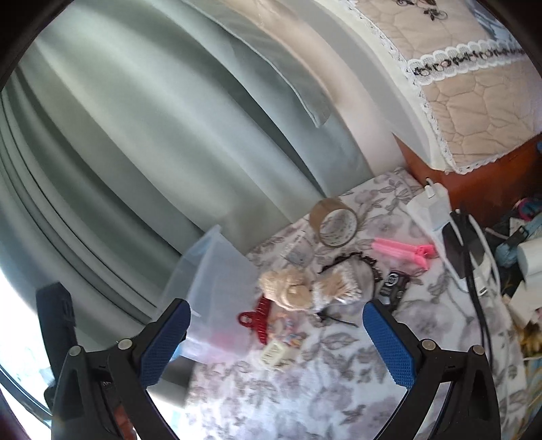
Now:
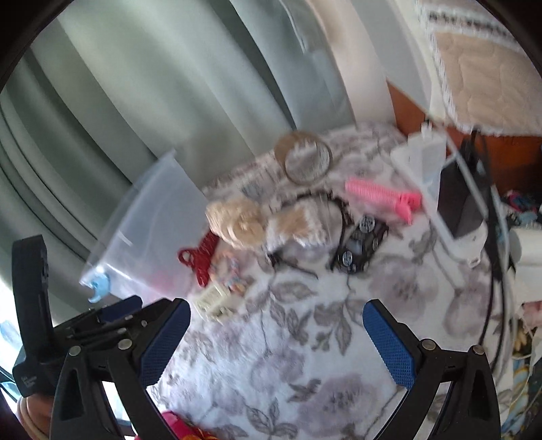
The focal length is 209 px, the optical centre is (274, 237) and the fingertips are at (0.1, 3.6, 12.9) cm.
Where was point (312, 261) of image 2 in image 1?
[352, 314]
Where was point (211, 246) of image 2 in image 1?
[266, 309]
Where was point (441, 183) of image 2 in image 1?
[444, 238]
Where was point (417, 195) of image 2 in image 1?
[430, 245]
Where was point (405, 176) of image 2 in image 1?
[420, 226]
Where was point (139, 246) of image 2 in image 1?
[204, 314]
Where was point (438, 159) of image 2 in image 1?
[444, 210]
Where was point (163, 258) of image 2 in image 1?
[223, 321]
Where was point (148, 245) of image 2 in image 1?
[211, 312]
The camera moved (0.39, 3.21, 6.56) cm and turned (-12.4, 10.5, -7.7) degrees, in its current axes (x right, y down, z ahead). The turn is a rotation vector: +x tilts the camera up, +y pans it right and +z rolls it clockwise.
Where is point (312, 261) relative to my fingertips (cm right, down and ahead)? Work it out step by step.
Same point in image 1: (352, 314)
Lens distortion: too large to triangulate
Estimated depth ≈ 25.1 cm
Right of the camera = (x - centre x) · depth / focal length = (312 - 274) · 25.1 / 209 = 4.6 cm
Down from the camera = (y - centre y) · depth / focal length = (261 - 237) · 25.1 / 209 = 2.9 cm
Offset = (right, down, depth) - fingertips = (4.6, 2.9, 25.1) - (0.1, 3.6, 12.9) = (4.5, -0.7, 12.2) cm
Between the fingers? no
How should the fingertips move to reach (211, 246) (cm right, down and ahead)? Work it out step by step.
Same point in image 1: (266, 309)
Lens distortion: too large to triangulate
Estimated depth ≈ 36.1 cm
Right of the camera ≈ -11.2 cm
Down from the camera ≈ 1.6 cm
Offset = (right, down, depth) - fingertips = (-11.2, 1.6, 36.1) - (0.1, 3.6, 12.9) = (-11.3, -2.0, 23.2) cm
Between the fingers? no
